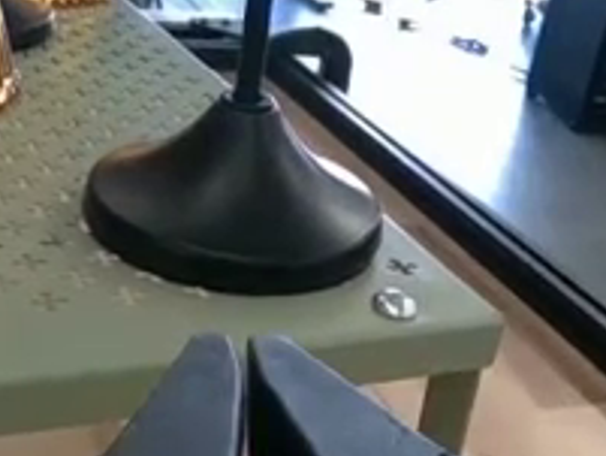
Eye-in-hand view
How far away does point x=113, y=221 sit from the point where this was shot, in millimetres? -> 208 mm
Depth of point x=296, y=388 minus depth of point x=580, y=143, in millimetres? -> -3645 mm
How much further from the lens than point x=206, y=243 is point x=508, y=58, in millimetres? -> 4189 mm
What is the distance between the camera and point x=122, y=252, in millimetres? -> 207 mm
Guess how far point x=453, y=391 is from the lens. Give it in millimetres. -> 220 mm
